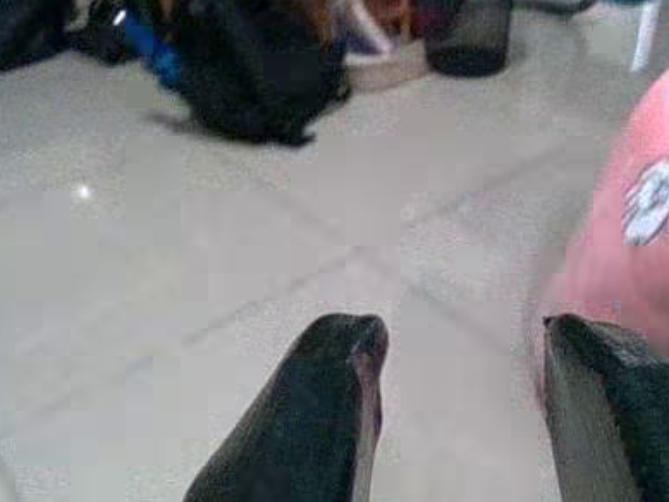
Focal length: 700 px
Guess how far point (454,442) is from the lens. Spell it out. Seventy-seven centimetres
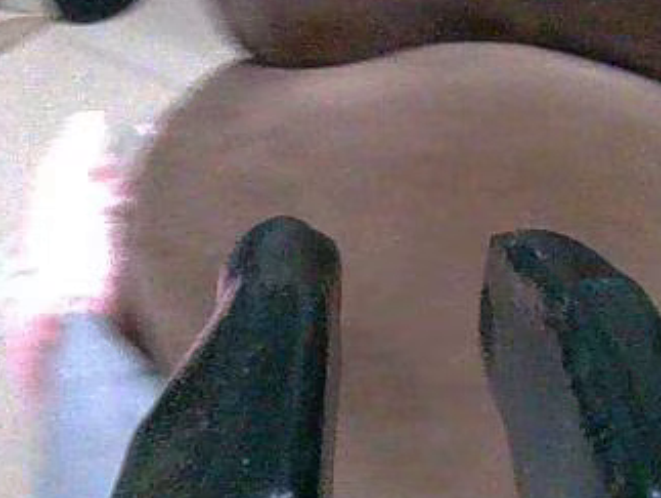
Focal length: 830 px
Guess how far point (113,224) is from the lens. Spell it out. Seventy-seven centimetres
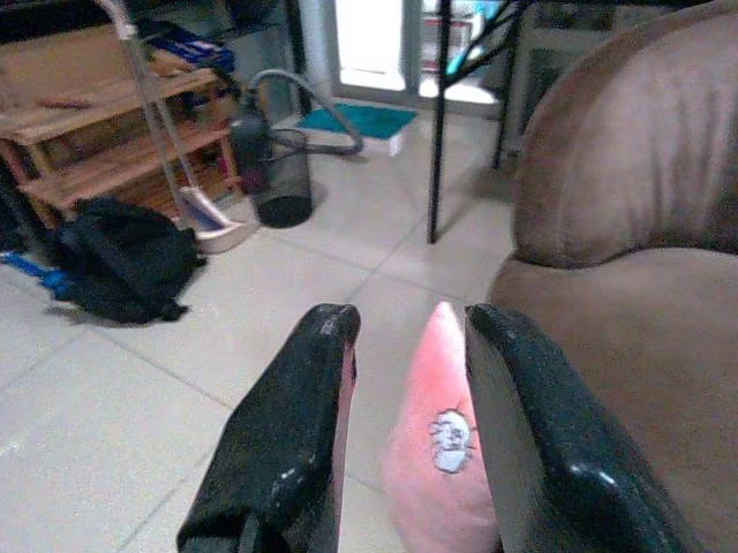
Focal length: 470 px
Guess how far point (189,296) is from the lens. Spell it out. One hundred twenty-four centimetres
